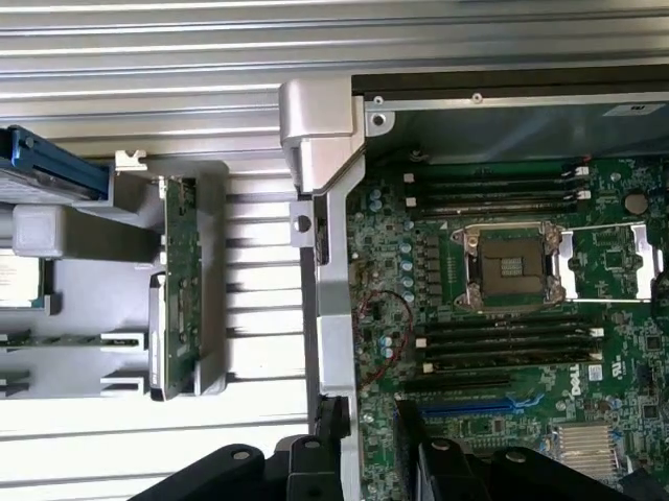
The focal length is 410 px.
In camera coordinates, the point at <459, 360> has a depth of 34.6 centimetres.
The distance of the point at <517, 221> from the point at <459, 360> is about 13.0 centimetres.
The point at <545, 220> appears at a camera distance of 35.4 centimetres.
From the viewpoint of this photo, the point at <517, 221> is 35.4 centimetres away.
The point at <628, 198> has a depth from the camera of 35.3 centimetres.
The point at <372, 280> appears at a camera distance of 34.9 centimetres.
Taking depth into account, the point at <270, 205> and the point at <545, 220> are 24.1 centimetres apart.
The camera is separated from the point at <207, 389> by 35.8 centimetres.
